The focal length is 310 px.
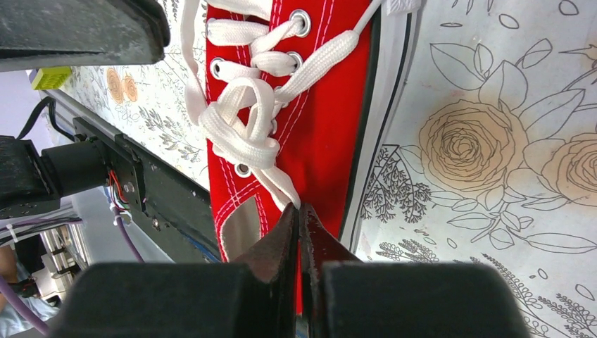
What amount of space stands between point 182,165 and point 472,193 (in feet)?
0.811

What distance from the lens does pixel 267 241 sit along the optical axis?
96 mm

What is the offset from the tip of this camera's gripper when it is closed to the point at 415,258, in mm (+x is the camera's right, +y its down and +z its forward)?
(60, 27, 9)

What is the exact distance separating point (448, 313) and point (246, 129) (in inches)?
4.12

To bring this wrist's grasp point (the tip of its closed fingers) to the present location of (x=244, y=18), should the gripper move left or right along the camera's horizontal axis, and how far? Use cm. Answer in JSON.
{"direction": "left", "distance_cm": 2.3}

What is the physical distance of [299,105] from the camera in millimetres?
130

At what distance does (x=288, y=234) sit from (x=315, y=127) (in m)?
0.051

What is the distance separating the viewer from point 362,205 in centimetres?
16.7

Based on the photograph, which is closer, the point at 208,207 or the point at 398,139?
the point at 398,139

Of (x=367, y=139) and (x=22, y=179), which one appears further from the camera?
(x=22, y=179)

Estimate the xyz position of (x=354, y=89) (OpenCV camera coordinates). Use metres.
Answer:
(0.021, -0.032, 0.118)

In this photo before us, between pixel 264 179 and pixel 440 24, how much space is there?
95mm

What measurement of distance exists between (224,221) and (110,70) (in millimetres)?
284

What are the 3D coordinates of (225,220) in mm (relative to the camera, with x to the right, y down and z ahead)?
(-38, 24, 154)

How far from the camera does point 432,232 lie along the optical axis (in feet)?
0.484

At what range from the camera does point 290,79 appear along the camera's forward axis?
11.7cm

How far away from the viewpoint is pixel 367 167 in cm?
14.2

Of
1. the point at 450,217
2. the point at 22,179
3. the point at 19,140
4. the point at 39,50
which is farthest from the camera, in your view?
the point at 19,140

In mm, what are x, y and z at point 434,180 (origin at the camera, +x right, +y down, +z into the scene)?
(61, 4, 139)

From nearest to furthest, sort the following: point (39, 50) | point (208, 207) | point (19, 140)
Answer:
1. point (39, 50)
2. point (208, 207)
3. point (19, 140)

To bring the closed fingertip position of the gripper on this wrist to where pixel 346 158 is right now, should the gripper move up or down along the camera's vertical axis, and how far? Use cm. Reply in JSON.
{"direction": "up", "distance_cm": 2.4}

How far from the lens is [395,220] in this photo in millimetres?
159

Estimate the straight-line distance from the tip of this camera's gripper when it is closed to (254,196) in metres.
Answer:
0.023

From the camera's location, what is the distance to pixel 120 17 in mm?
86

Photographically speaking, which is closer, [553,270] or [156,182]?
[553,270]

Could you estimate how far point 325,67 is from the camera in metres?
0.112

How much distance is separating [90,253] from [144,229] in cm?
45.9
